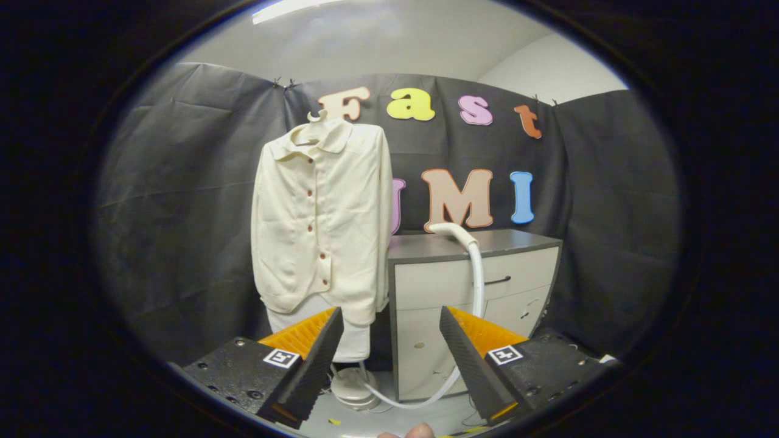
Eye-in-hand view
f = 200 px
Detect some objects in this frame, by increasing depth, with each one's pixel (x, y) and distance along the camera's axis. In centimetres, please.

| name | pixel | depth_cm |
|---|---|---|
| white drawer cabinet | [428, 273] | 46.1 |
| cream button jacket | [321, 213] | 48.4 |
| white clothes hanger | [314, 131] | 50.2 |
| orange letter | [334, 103] | 78.6 |
| yellow letter | [408, 103] | 80.6 |
| pink letter | [475, 112] | 82.6 |
| orange letter | [527, 117] | 83.9 |
| pink letter | [398, 185] | 85.2 |
| orange letter | [444, 193] | 86.6 |
| blue letter | [523, 213] | 90.2 |

